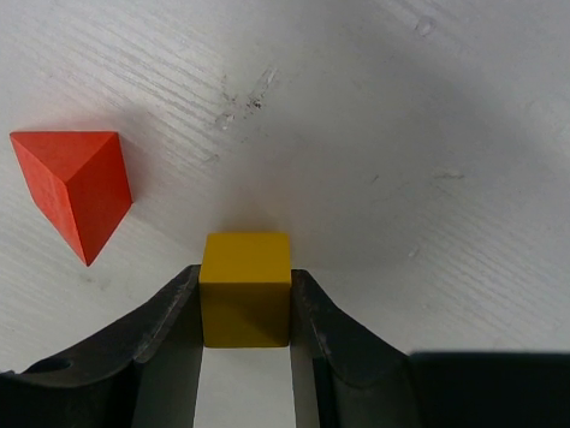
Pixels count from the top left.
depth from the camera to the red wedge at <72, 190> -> 11.2 centimetres or so.
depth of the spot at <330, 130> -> 13.3 centimetres or so.
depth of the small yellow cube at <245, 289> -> 12.6 centimetres or so.
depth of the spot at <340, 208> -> 14.5 centimetres or so.
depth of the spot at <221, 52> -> 12.4 centimetres or so.
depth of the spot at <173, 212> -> 14.9 centimetres or so.
